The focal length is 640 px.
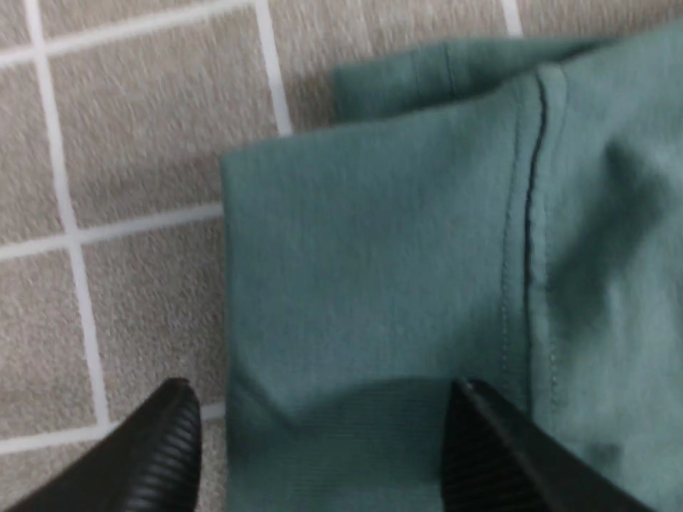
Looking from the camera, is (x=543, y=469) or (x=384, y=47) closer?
(x=543, y=469)

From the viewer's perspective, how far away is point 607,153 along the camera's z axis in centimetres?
12.2

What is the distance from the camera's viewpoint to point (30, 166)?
13.9 centimetres

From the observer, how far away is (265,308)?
0.400ft

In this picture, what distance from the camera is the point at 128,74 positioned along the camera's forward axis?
13.9 cm

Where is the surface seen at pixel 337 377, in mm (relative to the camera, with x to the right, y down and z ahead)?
(-1, 23, 121)

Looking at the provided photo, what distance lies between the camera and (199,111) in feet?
0.451

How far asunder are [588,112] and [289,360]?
7.2cm

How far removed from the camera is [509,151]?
119 mm

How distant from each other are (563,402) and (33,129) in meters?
0.123

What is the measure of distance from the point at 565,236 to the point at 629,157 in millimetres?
18

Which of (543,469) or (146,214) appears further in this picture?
(146,214)

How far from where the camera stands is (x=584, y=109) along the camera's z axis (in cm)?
12.1

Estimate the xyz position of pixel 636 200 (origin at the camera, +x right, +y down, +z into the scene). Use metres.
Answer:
(0.053, -0.010, 0.120)

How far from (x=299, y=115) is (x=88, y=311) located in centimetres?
6.2

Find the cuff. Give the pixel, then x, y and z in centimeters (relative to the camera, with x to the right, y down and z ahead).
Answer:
(378, 269), at (0.7, 0.3, 12.1)

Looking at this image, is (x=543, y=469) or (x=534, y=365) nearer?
(x=543, y=469)

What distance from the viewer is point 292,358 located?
0.396ft
